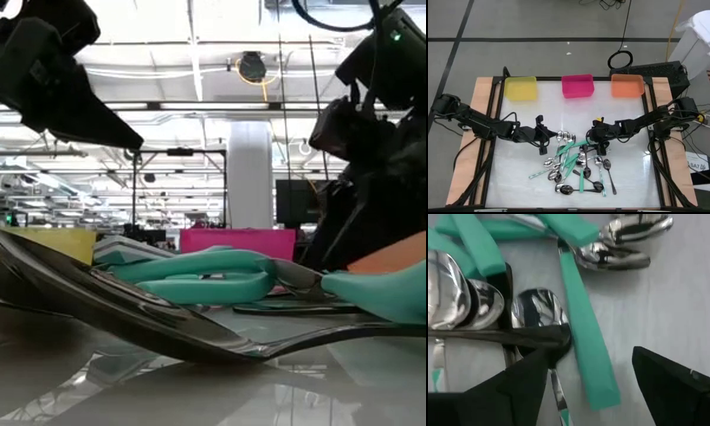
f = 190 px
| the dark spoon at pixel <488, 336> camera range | 4.7 inches. |
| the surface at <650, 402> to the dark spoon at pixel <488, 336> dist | 3.9 inches. |
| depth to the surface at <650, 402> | 3.4 inches. |
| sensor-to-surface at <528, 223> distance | 5.9 inches. |
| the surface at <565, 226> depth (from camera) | 5.3 inches. |
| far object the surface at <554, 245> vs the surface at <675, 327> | The surface at <554, 245>. |
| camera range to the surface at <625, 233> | 5.8 inches. |
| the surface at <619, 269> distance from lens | 5.3 inches. |
